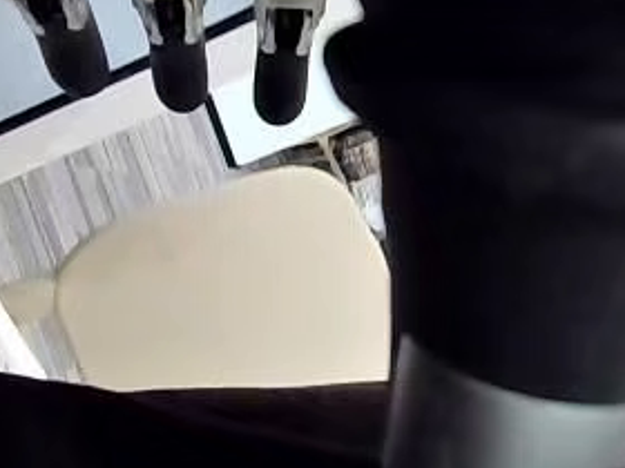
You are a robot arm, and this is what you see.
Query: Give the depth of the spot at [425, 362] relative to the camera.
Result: About 73 millimetres.
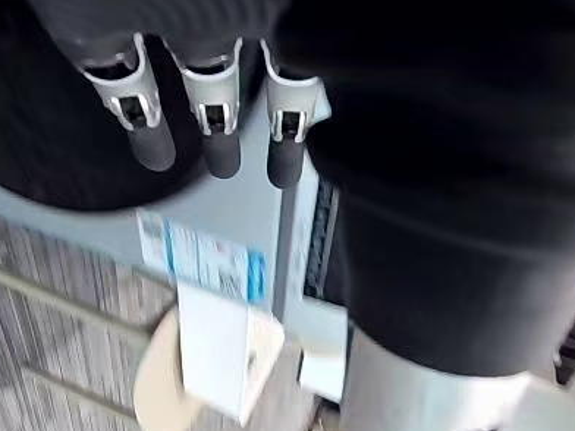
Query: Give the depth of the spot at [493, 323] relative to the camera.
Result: About 66 millimetres.
